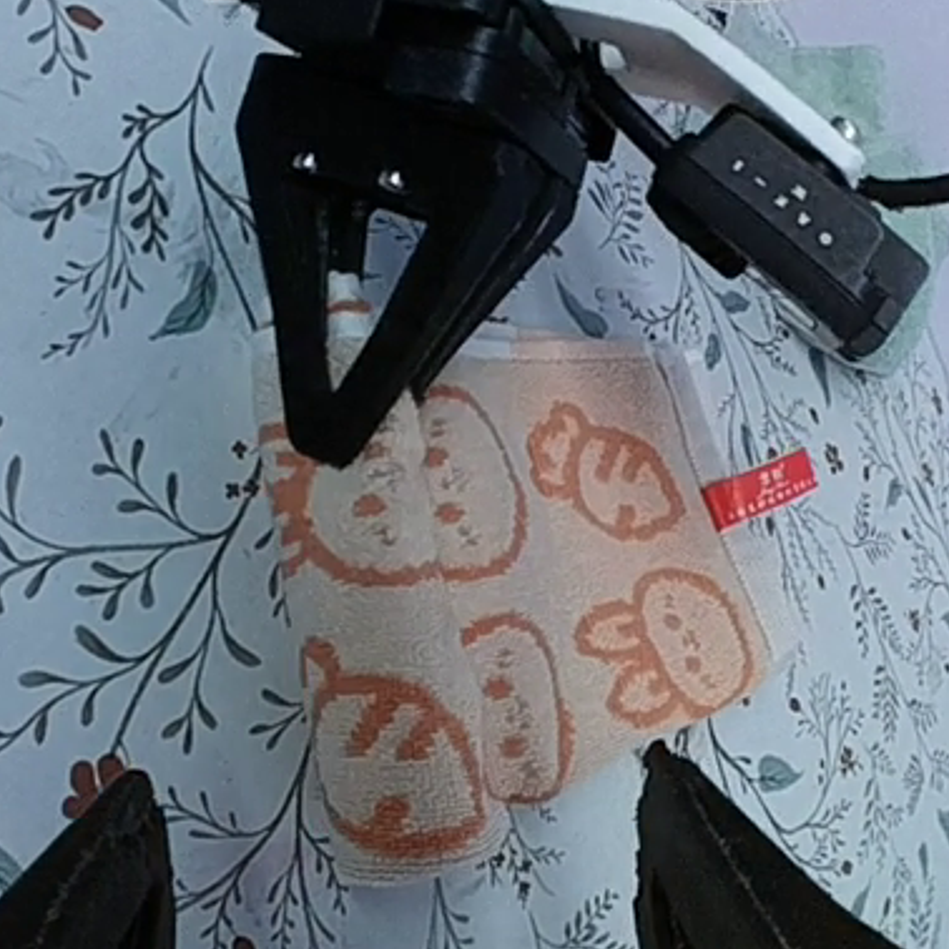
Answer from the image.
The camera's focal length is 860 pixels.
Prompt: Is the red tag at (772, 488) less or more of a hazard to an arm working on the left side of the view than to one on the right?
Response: Less.

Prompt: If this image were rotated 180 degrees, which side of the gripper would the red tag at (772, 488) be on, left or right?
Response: Left.

